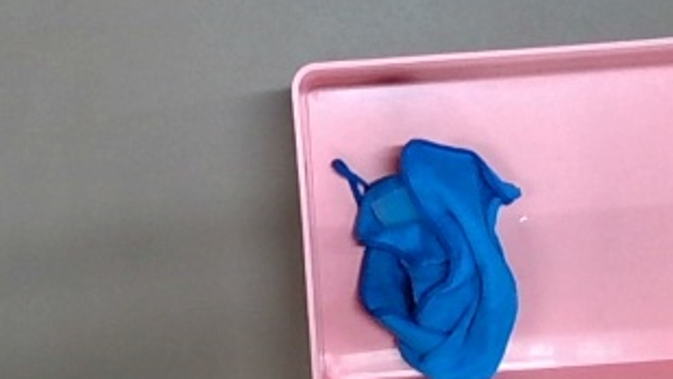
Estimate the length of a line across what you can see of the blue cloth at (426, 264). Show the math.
True size: about 9.9 cm
Edge pixels: (360, 278), (501, 250)
Size in the image = sqrt((501 - 360)^2 + (278 - 250)^2) = 144 px
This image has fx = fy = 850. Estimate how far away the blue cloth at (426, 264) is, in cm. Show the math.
Depth = focal length * true size / size in the image = 850 * 9.9 / 144 = 58.4 cm
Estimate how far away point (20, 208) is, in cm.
61.6
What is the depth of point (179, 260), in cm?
62.0
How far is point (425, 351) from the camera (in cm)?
59.1
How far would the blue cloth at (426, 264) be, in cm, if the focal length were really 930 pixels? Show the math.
Depth = focal length * true size / size in the image = 930 * 9.9 / 144 = 63.9 cm
